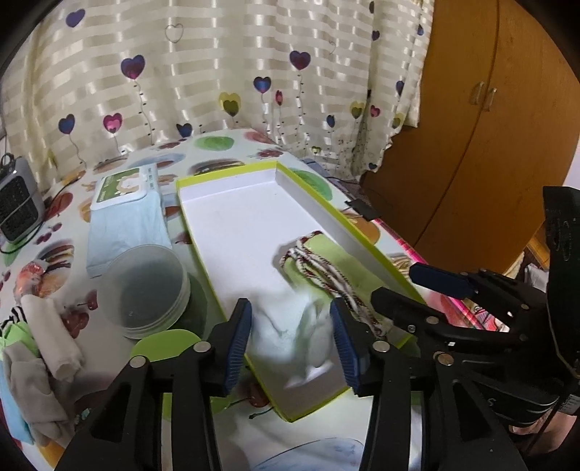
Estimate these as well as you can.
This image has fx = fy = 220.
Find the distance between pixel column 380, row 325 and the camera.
148 mm.
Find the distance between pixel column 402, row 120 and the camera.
696 mm.
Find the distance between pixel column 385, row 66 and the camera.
541 mm.
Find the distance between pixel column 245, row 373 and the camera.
146 mm.
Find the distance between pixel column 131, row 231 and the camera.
164 mm.
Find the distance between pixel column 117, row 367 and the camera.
122 mm.
